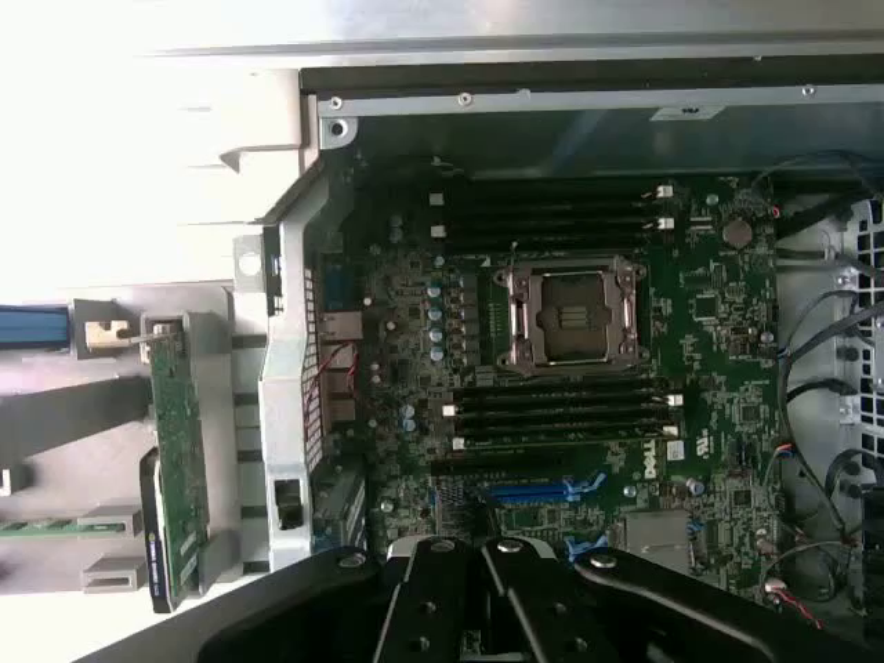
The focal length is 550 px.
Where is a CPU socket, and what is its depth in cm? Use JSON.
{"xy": [572, 307], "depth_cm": 36.1}
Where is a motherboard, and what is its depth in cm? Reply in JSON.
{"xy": [547, 352], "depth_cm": 36.1}
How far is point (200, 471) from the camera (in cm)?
35.0
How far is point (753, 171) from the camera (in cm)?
36.1
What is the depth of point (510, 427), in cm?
36.0
